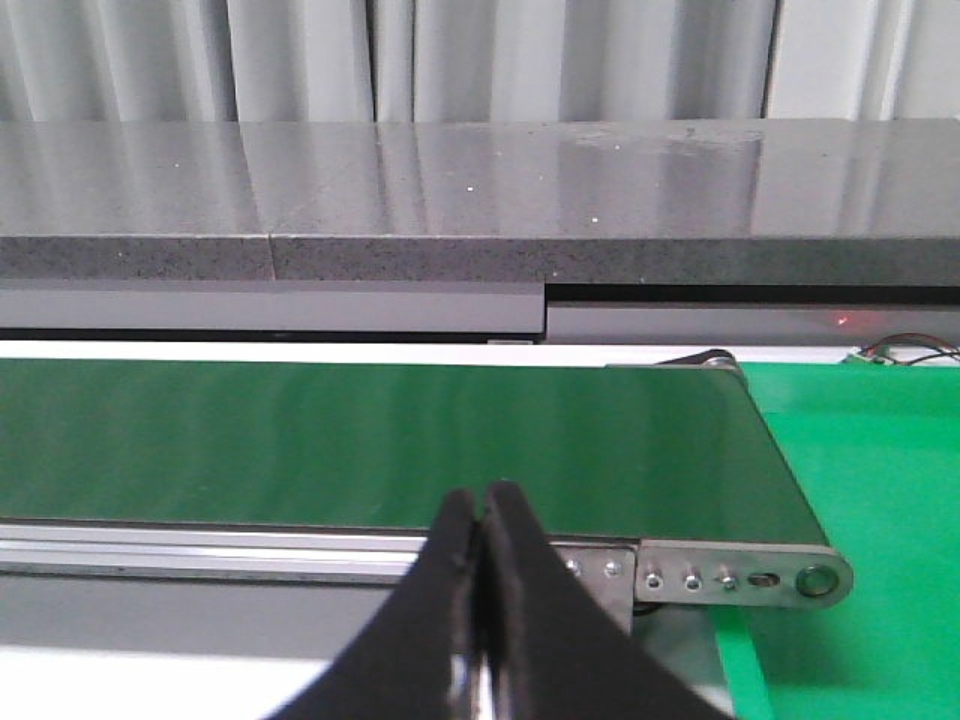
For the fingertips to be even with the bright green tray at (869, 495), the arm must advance 269 millimetres.
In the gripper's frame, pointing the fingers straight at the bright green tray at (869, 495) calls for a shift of 218 millimetres to the right and 158 millimetres down.
